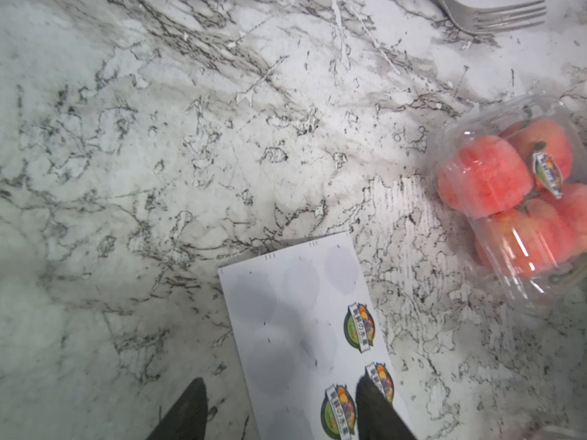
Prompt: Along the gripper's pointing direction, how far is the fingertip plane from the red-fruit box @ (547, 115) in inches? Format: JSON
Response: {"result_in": 4.2}

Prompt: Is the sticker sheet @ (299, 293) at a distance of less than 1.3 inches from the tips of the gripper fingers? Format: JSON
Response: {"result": false}

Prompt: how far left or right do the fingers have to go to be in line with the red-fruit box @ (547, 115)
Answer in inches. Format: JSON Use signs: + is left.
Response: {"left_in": -6.1}

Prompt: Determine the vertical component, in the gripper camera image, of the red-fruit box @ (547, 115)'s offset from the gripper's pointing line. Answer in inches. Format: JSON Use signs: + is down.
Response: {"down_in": -3.0}

